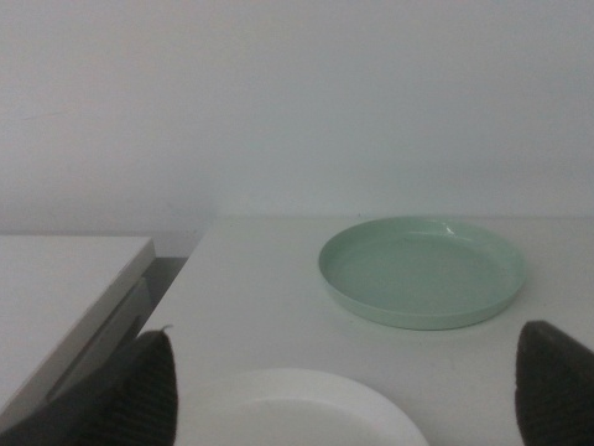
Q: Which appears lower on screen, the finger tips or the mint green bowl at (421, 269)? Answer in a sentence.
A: In the image, the finger tips appear lower than the mint green bowl at (421, 269).
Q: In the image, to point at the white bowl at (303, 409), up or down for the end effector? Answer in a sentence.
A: From the wrist cam's viewpoint, getting the tool on the white bowl at (303, 409) means going down.
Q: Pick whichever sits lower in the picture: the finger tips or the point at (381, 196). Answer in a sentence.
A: In the picture, the finger tips appear lower than the point at (381, 196).
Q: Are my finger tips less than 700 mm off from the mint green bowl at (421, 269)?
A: Yes.
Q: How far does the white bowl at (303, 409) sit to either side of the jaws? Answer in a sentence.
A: Lining my fingers up with the white bowl at (303, 409) takes a sideways move of 20 mm left.
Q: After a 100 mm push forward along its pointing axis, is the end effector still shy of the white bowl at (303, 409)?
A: Yes.
